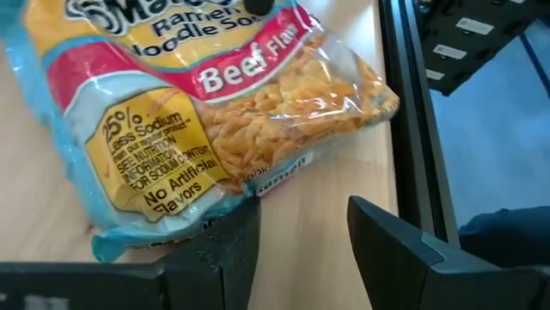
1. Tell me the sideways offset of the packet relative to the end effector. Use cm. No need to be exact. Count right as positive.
-4
